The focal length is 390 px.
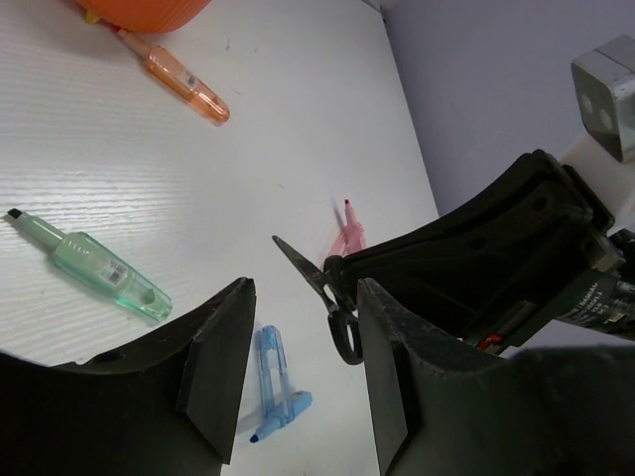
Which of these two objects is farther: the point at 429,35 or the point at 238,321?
the point at 429,35

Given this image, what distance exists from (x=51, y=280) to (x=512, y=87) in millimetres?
773

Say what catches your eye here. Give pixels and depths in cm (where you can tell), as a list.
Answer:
- scissors (332, 298): 20.2 cm
- tub (150, 11)
- orange marker (184, 81): 33.8 cm

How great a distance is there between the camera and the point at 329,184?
0.498 metres

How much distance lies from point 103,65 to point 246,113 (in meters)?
0.144

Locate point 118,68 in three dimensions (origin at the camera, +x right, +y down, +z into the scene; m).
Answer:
(-0.160, -0.139, 0.305)

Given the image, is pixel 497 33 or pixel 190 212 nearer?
pixel 190 212

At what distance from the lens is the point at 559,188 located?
17.6cm

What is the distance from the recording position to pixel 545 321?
0.198m

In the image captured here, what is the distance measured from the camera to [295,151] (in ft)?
1.503

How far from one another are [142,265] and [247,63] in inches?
10.29

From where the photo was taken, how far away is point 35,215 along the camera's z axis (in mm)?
240

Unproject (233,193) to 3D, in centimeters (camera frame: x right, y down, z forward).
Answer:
(-8.3, -4.7, 37.0)

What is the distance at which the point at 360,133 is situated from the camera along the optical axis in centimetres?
59.2

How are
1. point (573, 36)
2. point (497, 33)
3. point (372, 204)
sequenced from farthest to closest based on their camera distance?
point (497, 33) > point (573, 36) > point (372, 204)

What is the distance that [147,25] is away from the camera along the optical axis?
0.995 feet

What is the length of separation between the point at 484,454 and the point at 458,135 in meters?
0.822

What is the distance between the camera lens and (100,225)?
26.9 centimetres
